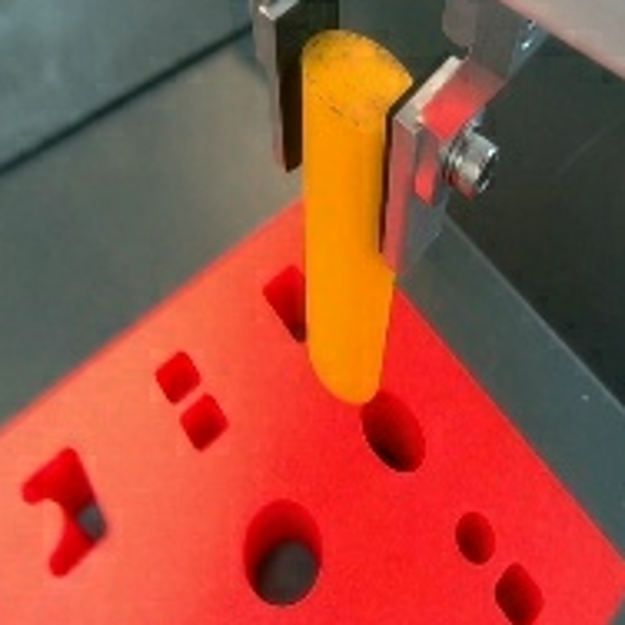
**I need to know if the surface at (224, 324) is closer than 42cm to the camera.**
Yes

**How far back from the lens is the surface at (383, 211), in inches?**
5.5

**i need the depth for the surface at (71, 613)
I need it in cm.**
22.2

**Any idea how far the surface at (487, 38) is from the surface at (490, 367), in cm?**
25.1

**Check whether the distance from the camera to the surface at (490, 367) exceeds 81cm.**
No

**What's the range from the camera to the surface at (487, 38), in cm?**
10.2

